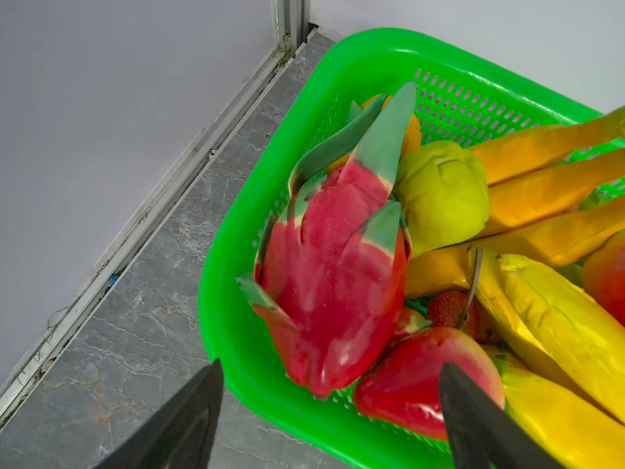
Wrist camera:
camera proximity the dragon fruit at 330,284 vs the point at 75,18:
The dragon fruit at 330,284
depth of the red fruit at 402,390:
13 centimetres
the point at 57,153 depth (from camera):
19 centimetres
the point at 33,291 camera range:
22 centimetres
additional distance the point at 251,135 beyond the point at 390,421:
15 centimetres
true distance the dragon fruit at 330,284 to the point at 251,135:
21 centimetres
